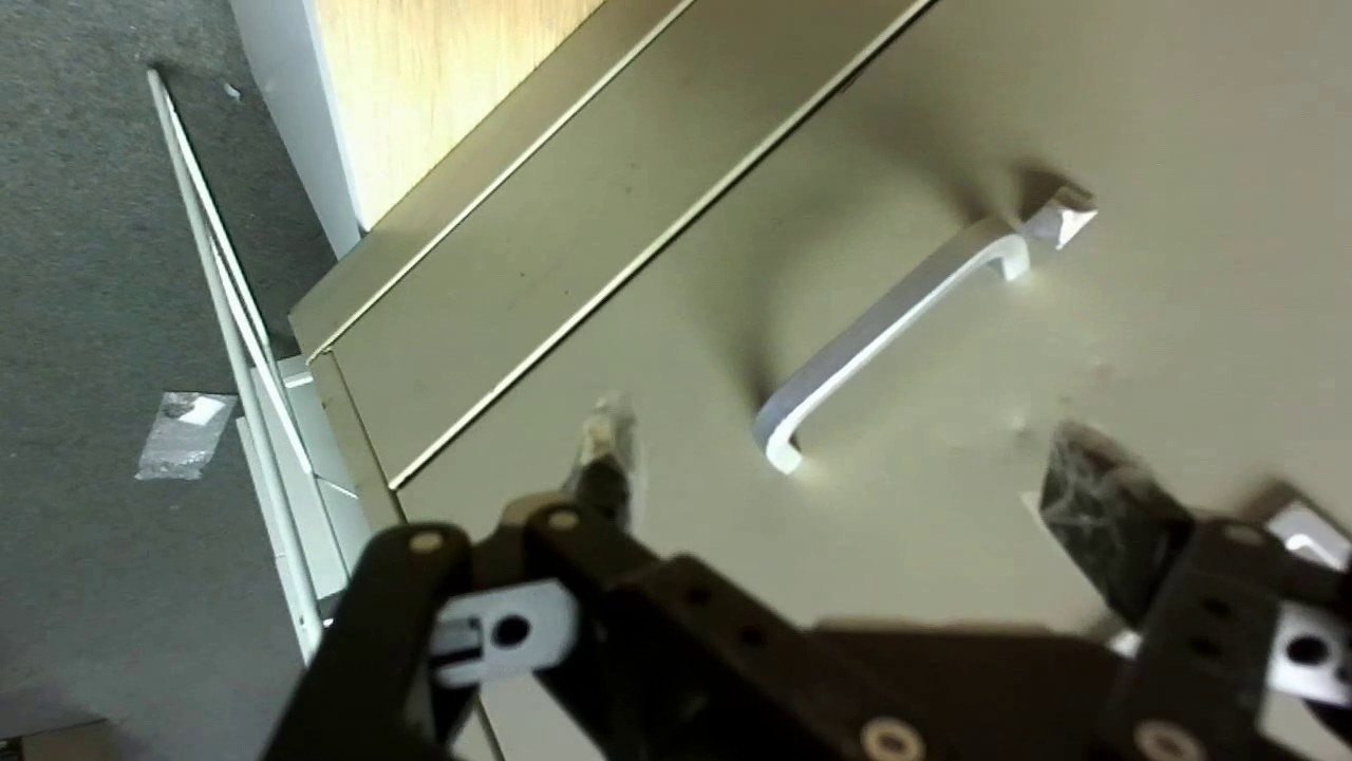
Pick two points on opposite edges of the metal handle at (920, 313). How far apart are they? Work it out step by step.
True span ≈ 11.3 cm
Edges: (760, 447), (1071, 188)
Apparent span = sqrt((1071 - 760)^2 + (447 - 188)^2) = 405 px
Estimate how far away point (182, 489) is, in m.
1.438
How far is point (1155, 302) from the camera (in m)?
0.199
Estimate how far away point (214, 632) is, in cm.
171.3
